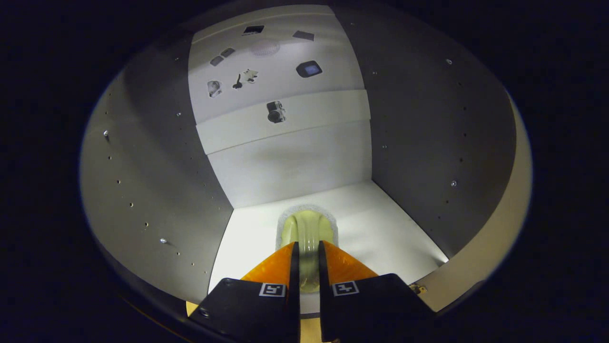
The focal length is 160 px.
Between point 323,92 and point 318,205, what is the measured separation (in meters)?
0.25

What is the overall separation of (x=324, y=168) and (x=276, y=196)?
12.4 centimetres

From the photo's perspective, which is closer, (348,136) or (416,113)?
(416,113)

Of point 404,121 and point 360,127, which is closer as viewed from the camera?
point 404,121

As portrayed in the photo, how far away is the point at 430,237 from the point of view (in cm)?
16.8

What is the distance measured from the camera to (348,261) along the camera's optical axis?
10.1 cm

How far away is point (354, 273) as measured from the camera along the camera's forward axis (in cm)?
8.3

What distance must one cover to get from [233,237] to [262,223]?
67 millimetres

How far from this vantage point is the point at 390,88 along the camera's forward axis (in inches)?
7.14

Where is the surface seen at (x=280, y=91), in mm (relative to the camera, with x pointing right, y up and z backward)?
(-50, 176, -237)

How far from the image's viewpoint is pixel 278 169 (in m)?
0.30

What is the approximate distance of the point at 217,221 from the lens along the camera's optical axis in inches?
9.79

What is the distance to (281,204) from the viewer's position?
32.6 cm

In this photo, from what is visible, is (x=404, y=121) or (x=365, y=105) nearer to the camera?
(x=404, y=121)

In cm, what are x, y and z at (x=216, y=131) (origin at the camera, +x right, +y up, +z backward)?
(-17.4, 9.9, -24.5)

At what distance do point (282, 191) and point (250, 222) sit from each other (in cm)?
10.2

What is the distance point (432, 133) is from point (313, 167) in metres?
0.23

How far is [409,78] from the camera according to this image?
0.13m

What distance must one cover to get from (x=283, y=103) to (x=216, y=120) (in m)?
0.13

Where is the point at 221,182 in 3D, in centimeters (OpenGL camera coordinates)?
(-18.5, -1.1, -29.5)

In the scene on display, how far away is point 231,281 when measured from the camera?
6.4 centimetres
